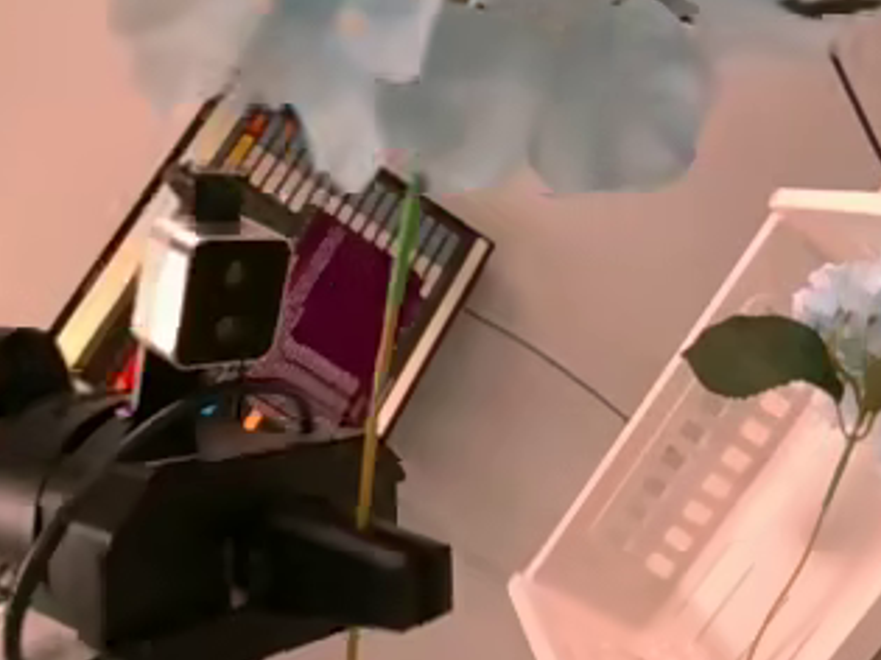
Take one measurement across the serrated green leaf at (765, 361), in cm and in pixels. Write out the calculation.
Physical size ≈ 4.6 cm
Edge pixels: (764, 389), (767, 316)
Apparent size = √((767 - 764)² + (389 - 316)²) = 73 px
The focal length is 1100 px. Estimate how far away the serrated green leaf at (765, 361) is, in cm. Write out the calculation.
Depth = focal length × physical size / apparent size = 1100 × 4.6 / 73 = 69.3 cm
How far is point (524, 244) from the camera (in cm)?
232.3
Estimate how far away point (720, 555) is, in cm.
83.0
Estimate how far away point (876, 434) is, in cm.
70.3
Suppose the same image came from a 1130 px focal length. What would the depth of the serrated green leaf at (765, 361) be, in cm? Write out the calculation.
Depth = focal length × physical size / apparent size = 1130 × 4.6 / 73 = 71.2 cm
